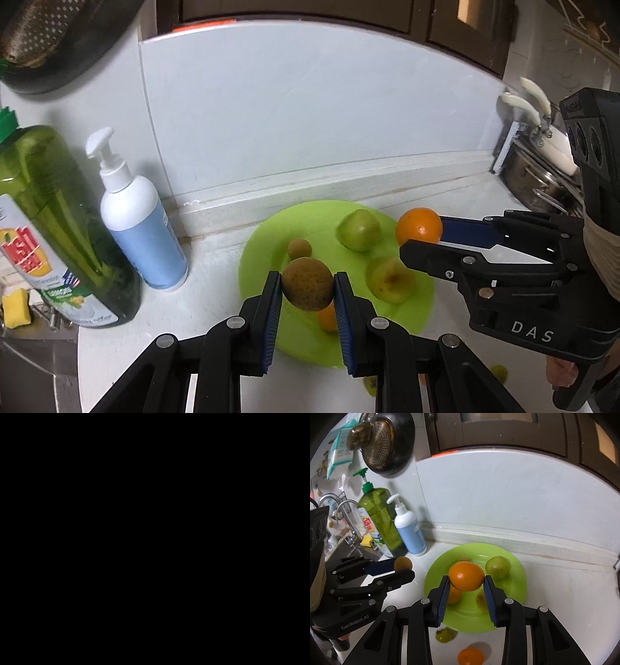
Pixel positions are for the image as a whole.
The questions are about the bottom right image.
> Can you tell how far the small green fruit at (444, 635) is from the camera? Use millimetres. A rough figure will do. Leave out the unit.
158
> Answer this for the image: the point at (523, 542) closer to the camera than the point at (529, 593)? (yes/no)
No
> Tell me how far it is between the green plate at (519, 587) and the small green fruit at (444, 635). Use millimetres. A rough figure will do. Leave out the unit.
170
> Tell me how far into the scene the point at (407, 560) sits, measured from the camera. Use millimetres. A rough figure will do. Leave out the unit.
137
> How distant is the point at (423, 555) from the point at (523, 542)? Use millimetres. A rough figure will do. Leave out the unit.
279
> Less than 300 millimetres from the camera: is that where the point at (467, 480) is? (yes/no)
Yes
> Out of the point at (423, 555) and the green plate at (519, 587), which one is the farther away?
point at (423, 555)
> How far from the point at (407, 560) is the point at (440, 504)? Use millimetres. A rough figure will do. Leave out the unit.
205
